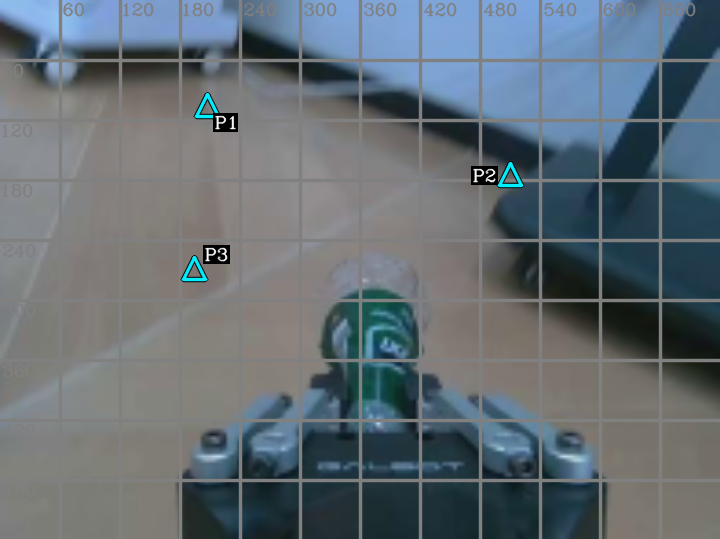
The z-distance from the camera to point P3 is 17 inches.
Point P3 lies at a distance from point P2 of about 24 inches.
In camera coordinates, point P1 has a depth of 31 inches.
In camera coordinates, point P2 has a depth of 35 inches.
